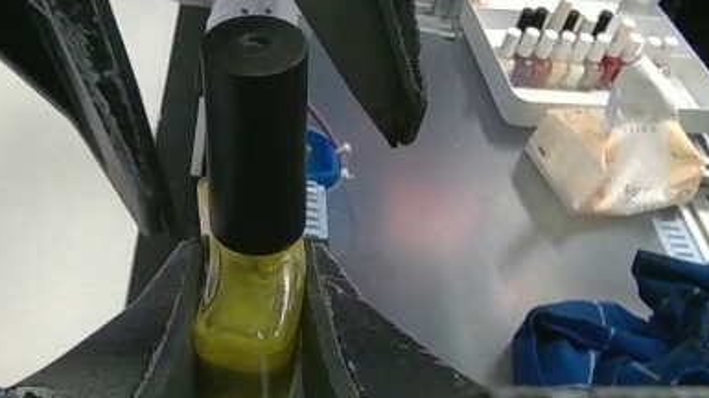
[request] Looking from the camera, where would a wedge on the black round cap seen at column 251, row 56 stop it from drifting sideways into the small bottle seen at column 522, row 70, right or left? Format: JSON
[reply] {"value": "right"}
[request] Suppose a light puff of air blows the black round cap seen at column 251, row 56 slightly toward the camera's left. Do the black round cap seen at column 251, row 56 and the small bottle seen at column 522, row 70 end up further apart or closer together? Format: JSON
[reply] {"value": "further apart"}
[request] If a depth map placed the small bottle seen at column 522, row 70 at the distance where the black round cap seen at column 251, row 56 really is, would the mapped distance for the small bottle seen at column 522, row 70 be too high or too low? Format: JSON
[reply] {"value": "too low"}
